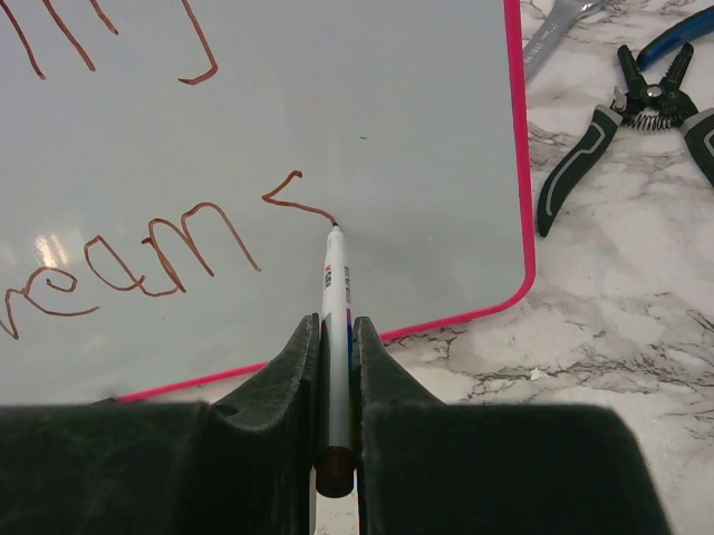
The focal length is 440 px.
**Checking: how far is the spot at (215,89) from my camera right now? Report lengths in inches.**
6.6

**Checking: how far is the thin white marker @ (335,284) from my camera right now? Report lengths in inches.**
6.3

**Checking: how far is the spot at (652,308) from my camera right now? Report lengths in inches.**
9.9

